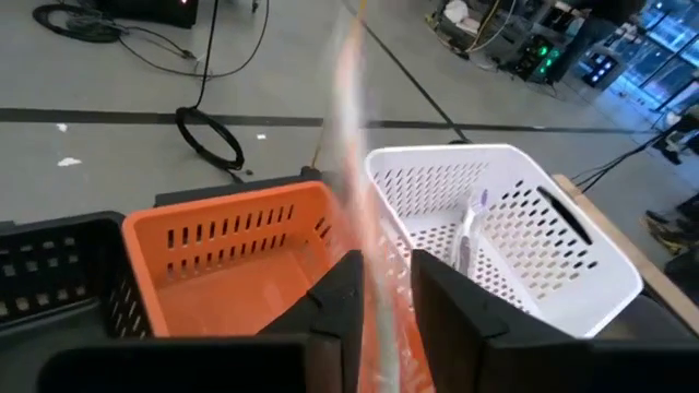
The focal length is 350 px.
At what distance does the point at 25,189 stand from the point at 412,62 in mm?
2728

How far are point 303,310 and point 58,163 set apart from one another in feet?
4.62

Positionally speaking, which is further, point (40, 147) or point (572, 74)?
point (572, 74)

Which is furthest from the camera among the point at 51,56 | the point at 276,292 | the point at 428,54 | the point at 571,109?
the point at 571,109

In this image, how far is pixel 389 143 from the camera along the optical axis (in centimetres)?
201.7

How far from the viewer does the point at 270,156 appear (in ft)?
5.07

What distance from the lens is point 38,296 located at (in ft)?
0.52

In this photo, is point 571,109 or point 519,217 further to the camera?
point 571,109

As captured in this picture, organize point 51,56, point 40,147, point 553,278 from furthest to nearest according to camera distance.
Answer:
point 51,56 > point 40,147 > point 553,278

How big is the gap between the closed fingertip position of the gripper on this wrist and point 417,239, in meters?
0.20

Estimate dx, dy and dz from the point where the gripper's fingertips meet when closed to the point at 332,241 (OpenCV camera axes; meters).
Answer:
(-0.022, 0.007, 0.110)

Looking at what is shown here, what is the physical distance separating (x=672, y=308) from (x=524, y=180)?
0.25 metres

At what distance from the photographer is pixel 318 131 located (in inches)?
71.61

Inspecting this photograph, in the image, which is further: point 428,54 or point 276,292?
point 428,54

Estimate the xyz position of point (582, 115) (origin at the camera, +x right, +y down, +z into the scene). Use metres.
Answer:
(2.731, -1.010, 4.157)

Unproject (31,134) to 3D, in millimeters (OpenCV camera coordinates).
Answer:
(-1050, -214, 1143)

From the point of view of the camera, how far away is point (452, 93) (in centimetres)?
293.4

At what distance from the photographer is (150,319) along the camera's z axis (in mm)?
133

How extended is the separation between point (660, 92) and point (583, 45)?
1.48 m

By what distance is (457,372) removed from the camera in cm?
7.2

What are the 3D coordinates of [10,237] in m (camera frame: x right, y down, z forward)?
(-0.133, 0.014, 0.136)

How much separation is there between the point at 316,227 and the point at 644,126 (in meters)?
5.86

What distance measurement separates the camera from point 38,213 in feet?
3.26

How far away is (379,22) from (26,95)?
2.88 metres

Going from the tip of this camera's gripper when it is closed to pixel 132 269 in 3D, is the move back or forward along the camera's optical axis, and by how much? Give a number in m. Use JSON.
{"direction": "forward", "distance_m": 0.034}

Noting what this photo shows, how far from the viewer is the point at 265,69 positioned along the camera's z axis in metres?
2.00

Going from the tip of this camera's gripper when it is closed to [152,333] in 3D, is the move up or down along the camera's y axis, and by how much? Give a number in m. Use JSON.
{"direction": "down", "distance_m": 0.031}
